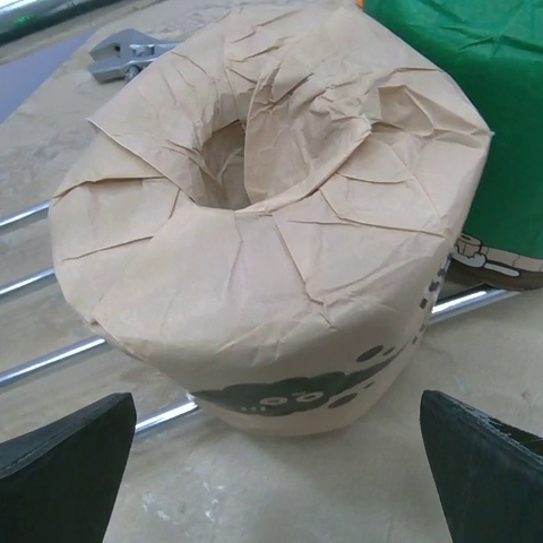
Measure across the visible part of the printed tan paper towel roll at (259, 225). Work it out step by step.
Physical size: about 10.3 cm
Edge pixels: (157, 368), (395, 36)
Apparent size = sqrt((395 - 157)^2 + (368 - 36)^2) = 408 px
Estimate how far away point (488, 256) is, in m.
0.191
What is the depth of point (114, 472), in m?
0.127
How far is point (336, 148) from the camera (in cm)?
11.8
